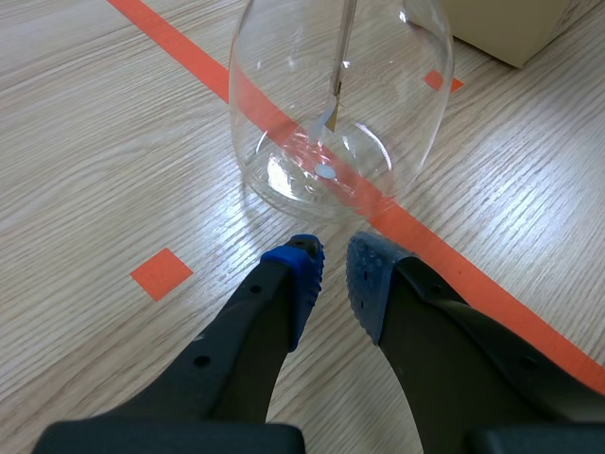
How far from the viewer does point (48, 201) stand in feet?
0.608

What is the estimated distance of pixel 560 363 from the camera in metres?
0.153

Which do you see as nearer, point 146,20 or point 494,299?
point 494,299

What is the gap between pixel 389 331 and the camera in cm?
10.6

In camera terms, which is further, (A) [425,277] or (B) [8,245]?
(B) [8,245]

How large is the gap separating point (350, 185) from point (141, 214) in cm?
10.7

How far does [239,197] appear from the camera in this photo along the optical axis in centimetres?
19.1

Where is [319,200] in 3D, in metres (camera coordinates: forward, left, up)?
(0.189, -0.007, 0.017)

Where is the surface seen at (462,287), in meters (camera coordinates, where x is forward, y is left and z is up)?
(0.171, -0.072, -0.024)

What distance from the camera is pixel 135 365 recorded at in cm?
14.7

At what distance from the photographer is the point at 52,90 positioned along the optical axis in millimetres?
228

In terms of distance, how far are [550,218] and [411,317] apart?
0.147m

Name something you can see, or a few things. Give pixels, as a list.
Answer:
- flask (340, 104)

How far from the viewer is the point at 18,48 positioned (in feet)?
0.815

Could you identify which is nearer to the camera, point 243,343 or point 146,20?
point 243,343

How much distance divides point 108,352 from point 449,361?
0.436ft

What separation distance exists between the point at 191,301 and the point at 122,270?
0.036m

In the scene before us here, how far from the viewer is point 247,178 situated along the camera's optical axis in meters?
0.197
